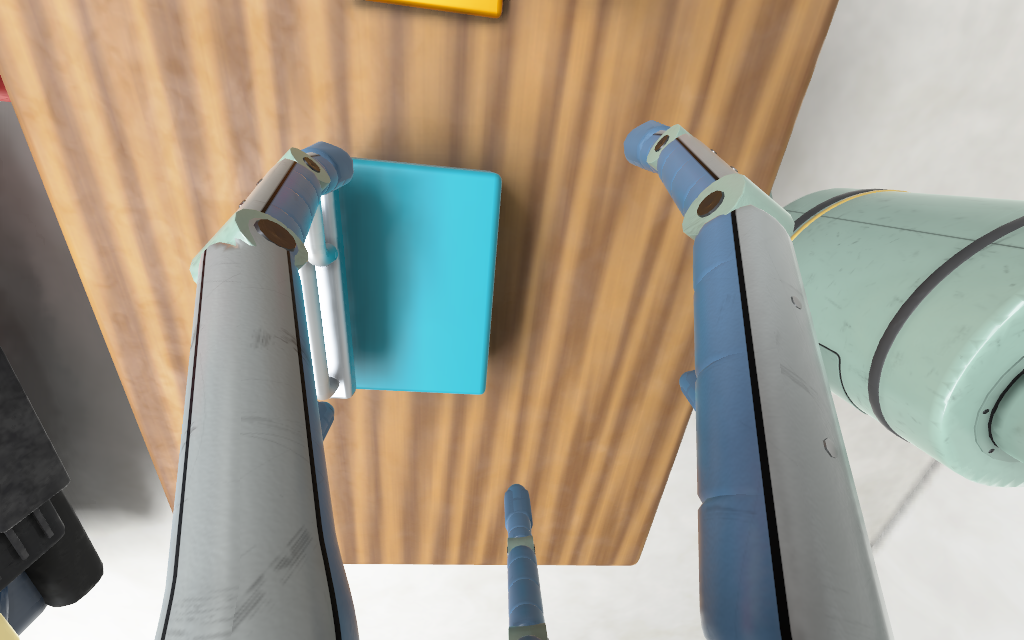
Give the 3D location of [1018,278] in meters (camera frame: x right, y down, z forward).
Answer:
(0.438, -0.036, 0.311)

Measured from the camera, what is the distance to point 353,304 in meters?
0.361

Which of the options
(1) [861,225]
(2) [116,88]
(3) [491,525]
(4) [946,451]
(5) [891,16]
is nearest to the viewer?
(2) [116,88]

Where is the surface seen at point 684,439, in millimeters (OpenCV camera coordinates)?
(785, 544, 1638)

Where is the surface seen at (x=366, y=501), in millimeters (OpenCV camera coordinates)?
(-231, 288, 571)

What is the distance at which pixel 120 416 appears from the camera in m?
1.431

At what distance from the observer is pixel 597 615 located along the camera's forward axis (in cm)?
215.7

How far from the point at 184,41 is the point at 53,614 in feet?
10.421

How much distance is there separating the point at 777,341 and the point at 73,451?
7.876 feet

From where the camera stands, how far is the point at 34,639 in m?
1.962

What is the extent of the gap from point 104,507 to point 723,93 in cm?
262.4

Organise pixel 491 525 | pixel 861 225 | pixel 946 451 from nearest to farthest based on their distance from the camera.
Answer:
pixel 946 451
pixel 861 225
pixel 491 525

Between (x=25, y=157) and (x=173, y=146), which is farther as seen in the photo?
(x=25, y=157)

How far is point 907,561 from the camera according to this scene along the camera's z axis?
1.866m

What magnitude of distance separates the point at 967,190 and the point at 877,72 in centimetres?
58.4

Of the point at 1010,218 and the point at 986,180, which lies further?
the point at 986,180

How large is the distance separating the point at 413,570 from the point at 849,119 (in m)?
2.635

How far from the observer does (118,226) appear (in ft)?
1.279

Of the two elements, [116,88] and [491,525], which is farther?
[491,525]

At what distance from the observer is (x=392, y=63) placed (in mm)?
345

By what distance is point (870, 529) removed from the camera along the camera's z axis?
1970mm

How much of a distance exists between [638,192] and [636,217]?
2.7cm

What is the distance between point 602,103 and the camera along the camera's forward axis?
368 millimetres
